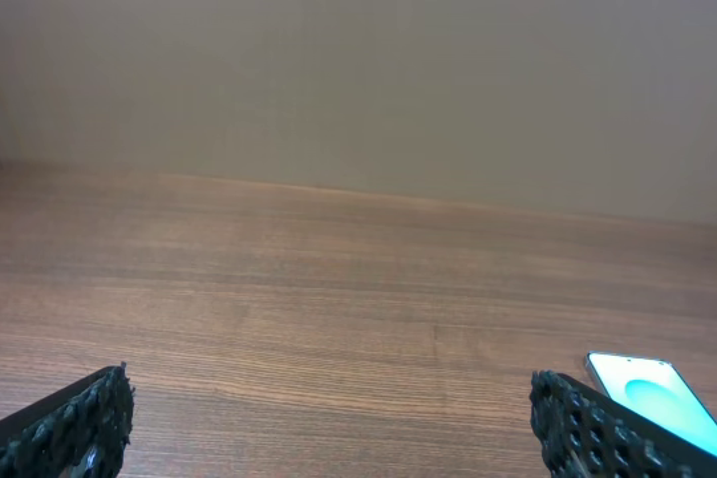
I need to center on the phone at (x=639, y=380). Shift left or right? right
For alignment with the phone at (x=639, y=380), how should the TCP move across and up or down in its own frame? right by 9.2 inches / down by 6.8 inches
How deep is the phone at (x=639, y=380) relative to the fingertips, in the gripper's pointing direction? 7.1 inches
